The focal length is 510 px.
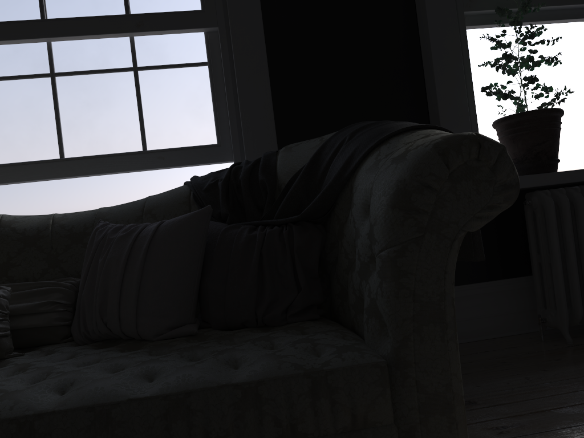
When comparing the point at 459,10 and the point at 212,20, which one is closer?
the point at 212,20

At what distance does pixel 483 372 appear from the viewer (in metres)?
2.35

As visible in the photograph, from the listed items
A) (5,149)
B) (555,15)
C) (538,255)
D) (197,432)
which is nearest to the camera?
(197,432)

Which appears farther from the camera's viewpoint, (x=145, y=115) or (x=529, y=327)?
(x=529, y=327)

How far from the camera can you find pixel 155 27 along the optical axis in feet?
8.80

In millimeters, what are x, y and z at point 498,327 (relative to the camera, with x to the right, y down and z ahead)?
(1208, 574, 2962)

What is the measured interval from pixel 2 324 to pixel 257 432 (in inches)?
39.9

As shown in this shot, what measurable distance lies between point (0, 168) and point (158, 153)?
2.62 ft

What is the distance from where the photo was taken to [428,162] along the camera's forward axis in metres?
1.22

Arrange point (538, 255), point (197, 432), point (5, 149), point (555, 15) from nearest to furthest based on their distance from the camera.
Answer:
1. point (197, 432)
2. point (5, 149)
3. point (538, 255)
4. point (555, 15)

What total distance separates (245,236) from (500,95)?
1.84 metres

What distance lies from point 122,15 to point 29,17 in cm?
47

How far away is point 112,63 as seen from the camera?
2.73m

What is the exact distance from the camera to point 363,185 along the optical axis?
1.52 metres

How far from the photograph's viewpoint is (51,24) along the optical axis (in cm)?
261

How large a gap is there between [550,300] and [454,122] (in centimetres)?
111

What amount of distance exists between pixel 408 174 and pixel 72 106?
212 cm

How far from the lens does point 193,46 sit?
2.78 metres

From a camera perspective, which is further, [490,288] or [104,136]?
[490,288]

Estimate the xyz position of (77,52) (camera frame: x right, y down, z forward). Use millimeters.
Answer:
(-1148, -946, 2704)

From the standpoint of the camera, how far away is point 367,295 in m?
1.38

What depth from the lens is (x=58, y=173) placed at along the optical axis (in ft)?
8.69

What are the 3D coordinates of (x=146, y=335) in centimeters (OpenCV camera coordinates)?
(-47, 34, 163)
